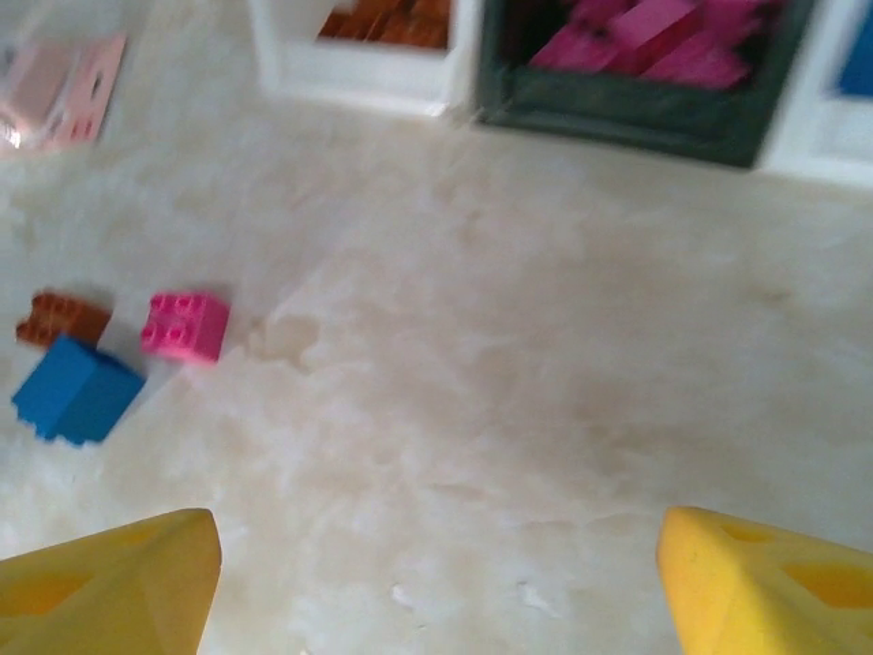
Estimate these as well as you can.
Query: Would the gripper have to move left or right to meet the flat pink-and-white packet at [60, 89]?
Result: left
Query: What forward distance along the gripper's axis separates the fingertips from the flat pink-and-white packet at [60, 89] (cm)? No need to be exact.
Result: about 34 centimetres
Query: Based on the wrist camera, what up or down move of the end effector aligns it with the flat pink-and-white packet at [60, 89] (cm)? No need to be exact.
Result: 6 centimetres up
